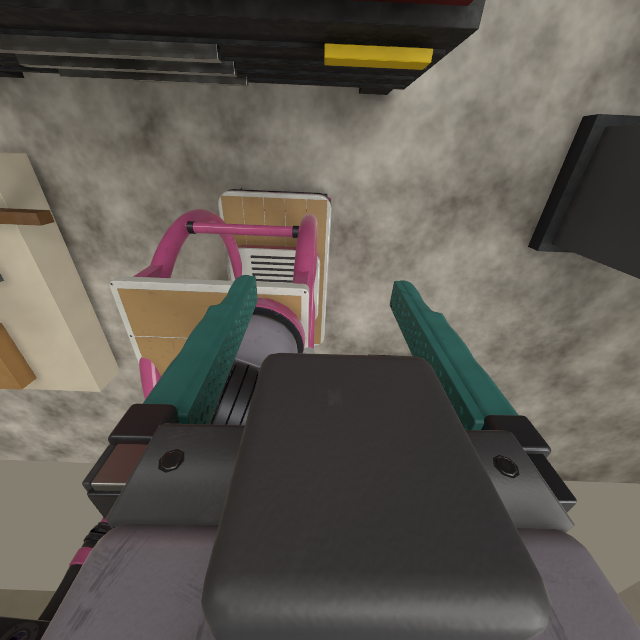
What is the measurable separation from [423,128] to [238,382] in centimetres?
136.8

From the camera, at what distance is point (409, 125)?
1.212 meters

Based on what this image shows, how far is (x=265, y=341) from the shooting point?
47.3 cm

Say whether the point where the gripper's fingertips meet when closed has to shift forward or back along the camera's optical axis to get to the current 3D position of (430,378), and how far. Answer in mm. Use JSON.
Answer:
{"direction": "back", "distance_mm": 121}

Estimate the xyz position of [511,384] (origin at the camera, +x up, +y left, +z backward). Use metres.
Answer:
(-0.457, -1.355, -1.973)

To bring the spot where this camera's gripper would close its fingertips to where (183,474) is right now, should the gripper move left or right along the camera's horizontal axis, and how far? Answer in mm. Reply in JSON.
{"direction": "left", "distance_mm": 29}

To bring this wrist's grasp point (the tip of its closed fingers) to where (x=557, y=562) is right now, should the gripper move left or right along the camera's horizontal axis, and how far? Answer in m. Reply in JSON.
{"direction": "right", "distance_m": 0.034}

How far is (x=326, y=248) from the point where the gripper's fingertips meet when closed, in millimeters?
1180

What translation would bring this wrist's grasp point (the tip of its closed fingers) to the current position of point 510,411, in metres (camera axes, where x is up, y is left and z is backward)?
(-0.045, -0.053, 0.086)

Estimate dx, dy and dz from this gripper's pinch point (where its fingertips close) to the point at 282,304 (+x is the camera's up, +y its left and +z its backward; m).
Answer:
(0.012, 0.075, -0.370)

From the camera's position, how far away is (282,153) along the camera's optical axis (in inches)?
50.14

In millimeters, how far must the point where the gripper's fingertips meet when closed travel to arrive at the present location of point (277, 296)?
376

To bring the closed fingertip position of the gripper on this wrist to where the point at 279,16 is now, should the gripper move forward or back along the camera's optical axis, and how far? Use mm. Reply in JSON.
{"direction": "forward", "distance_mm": 370}

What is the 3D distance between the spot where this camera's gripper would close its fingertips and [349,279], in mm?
1442

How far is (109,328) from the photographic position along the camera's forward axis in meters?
1.781

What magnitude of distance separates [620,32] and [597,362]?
1.744 meters

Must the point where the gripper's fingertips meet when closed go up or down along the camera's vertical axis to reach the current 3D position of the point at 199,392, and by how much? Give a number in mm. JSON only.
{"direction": "down", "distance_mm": 40}

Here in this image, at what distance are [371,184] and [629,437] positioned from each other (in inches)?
114.22

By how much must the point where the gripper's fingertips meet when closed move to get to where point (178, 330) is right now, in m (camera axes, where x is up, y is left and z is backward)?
(-0.039, 0.296, -0.409)

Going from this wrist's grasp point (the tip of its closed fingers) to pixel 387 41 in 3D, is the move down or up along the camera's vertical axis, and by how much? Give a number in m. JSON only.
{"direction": "up", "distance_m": 0.601}
